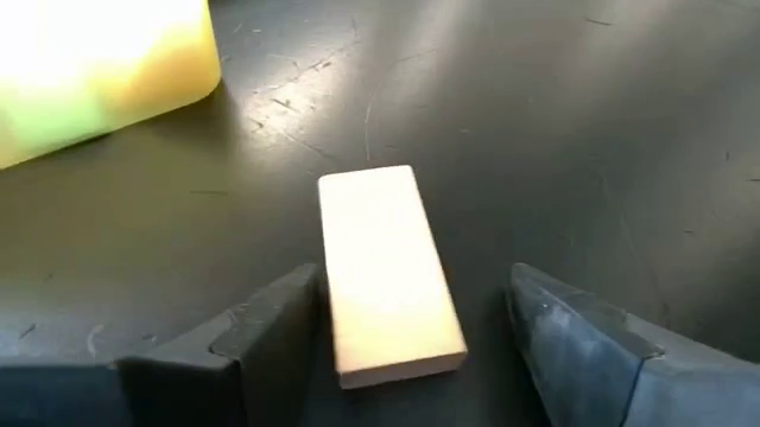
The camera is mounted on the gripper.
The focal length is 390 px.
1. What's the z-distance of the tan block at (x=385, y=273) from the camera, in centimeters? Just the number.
9.5
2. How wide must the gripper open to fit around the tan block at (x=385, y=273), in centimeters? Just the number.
2.8
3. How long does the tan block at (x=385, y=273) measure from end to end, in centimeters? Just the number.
5.8
